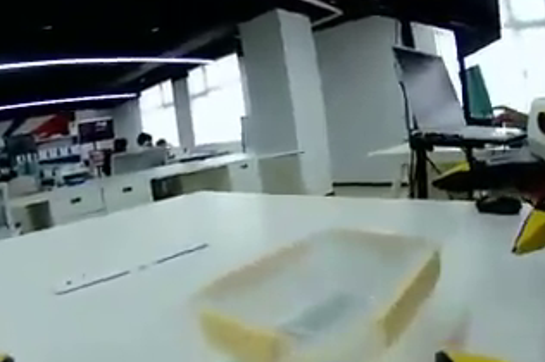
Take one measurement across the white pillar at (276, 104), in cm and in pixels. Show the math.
True span ≈ 104.3 cm
Edge pixels: (246, 108), (324, 100)
Span in pixels = √((324 − 246)² + (108 − 100)²) = 78 px
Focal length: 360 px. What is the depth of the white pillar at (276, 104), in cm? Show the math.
Distance = focal length × true span / span in pixels = 360 × 104.3 / 78 = 481.4 cm
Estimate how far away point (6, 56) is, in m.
4.249
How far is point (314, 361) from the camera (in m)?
0.172
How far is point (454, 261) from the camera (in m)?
0.403
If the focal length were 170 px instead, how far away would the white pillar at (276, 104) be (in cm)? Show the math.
Distance = focal length × true span / span in pixels = 170 × 104.3 / 78 = 227.3 cm
